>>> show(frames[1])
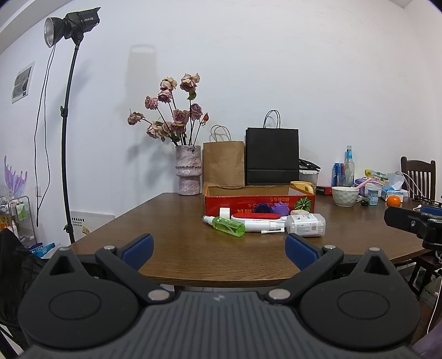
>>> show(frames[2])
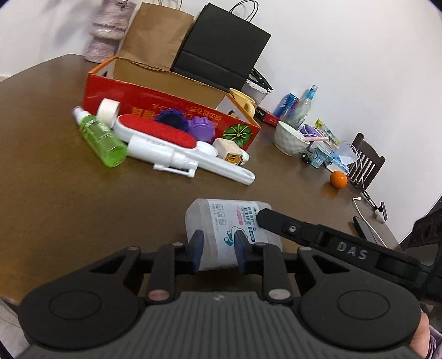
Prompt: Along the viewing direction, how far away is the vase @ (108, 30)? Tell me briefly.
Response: It's roughly 44.0 centimeters from the lens.

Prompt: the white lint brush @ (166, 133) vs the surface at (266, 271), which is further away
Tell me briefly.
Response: The white lint brush @ (166, 133) sits farther back.

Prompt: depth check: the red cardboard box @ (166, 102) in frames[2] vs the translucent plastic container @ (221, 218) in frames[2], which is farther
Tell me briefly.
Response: The red cardboard box, I'd say.

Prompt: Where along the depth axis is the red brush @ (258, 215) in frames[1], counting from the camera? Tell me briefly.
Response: Somewhere near 51.3 centimeters.

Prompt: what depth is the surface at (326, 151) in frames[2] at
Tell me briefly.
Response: Its depth is about 68.2 centimeters.

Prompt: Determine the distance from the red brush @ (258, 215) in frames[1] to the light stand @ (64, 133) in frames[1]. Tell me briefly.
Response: Estimated: 92.4 centimeters.

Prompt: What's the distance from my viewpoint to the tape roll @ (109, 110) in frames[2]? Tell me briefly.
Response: Roughly 23.8 centimeters from the viewpoint.

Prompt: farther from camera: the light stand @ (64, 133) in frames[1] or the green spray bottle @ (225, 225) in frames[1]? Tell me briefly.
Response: That would be the light stand.

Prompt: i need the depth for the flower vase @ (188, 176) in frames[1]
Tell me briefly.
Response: The depth is 97.0 centimeters.

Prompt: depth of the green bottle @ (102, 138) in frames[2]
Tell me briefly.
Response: 20.9 centimeters, roughly.

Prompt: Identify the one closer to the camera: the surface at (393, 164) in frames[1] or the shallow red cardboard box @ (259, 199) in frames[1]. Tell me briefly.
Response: That's the shallow red cardboard box @ (259, 199) in frames[1].

